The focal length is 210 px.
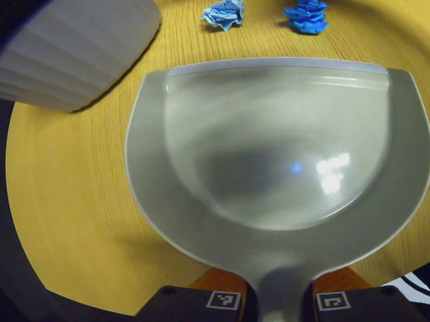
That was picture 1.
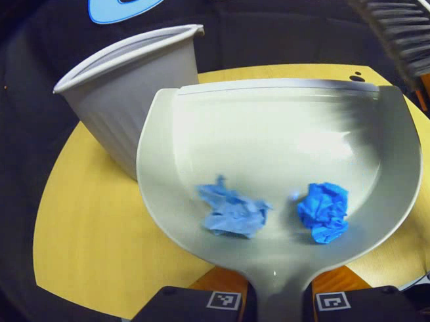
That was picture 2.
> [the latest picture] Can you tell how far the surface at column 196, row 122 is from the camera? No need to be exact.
The surface at column 196, row 122 sits 6 in from the camera.
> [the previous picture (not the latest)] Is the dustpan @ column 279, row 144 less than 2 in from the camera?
No
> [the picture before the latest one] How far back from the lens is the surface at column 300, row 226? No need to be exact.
The camera's distance to the surface at column 300, row 226 comes out to 5 in.
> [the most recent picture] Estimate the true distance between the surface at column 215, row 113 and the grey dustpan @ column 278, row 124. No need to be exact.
Measured point to point, the surface at column 215, row 113 and the grey dustpan @ column 278, row 124 are 2 in apart.
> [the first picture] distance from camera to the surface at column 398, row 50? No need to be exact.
The range from the camera to the surface at column 398, row 50 is 5 in.
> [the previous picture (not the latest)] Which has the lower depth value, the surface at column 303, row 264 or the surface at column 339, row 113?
Measured from the camera, the closer of the surface at column 303, row 264 and the surface at column 339, row 113 is the surface at column 303, row 264.
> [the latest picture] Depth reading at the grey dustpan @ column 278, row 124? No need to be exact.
The depth of the grey dustpan @ column 278, row 124 is 6 in.
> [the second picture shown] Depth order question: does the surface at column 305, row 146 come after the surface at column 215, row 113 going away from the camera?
No
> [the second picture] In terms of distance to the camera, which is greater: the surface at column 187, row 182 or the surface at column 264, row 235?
Of the pair the surface at column 187, row 182 and the surface at column 264, row 235, the one farther out is the surface at column 187, row 182.
